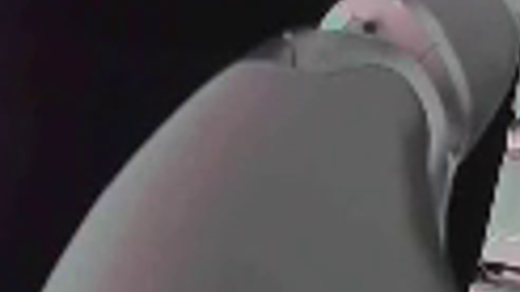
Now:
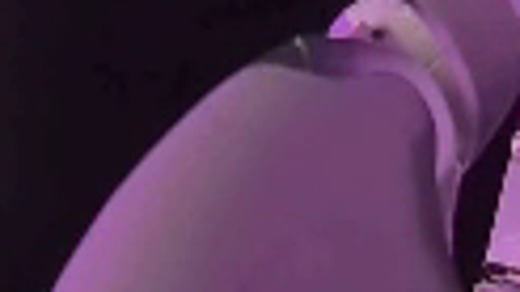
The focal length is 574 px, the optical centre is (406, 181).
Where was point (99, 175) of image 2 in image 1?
[112, 111]
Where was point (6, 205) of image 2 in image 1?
[19, 148]
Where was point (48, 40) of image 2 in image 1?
out of view
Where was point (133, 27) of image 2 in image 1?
out of view
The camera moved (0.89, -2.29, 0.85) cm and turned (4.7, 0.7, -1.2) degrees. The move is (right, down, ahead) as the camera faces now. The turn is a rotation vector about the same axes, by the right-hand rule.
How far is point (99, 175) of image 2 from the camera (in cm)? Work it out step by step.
Same point in image 1: (112, 111)
Lens distortion: too large to triangulate
Depth by eye ~ 81.7 cm
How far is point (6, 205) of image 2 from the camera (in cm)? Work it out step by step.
Same point in image 1: (19, 148)
Lens distortion: too large to triangulate
Depth by eye ~ 85.0 cm
